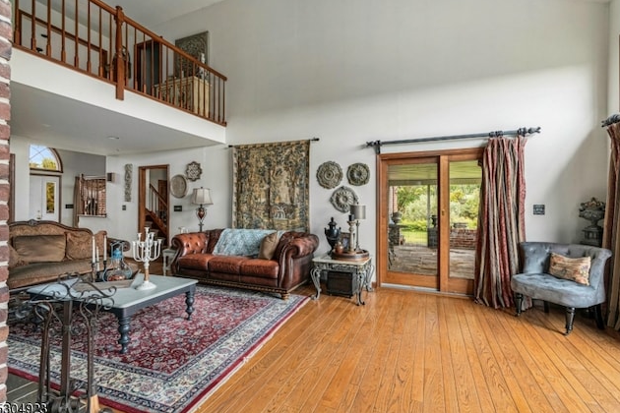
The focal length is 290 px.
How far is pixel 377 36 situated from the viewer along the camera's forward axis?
454cm

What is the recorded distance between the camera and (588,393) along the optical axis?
199cm

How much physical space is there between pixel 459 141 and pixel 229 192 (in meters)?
3.95

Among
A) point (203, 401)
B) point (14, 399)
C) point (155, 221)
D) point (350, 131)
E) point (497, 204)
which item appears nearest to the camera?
point (14, 399)

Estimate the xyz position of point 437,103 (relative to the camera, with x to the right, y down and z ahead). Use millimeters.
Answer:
(1822, -1470, 4201)

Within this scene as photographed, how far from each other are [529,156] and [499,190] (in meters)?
0.61

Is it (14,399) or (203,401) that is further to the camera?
(203,401)

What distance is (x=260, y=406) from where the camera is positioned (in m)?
1.84

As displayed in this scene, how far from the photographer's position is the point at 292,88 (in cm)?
508

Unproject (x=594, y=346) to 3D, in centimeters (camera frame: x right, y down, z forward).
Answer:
(257, 127, 266)

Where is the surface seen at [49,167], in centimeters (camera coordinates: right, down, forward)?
(-743, -111, 831)

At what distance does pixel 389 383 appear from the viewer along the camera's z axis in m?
2.09

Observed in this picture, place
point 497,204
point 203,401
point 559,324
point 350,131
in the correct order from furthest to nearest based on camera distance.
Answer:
1. point 350,131
2. point 497,204
3. point 559,324
4. point 203,401

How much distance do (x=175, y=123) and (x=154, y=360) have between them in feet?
11.1

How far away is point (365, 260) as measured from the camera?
3.97 m

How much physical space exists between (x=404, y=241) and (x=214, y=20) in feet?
18.1

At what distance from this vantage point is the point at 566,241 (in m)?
3.66

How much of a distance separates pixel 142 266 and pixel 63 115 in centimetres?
309

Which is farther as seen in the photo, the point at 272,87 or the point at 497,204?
the point at 272,87

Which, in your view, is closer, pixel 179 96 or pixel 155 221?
pixel 179 96

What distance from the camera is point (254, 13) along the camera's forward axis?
5400 mm

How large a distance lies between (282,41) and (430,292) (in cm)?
479

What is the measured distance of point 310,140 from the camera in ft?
16.0
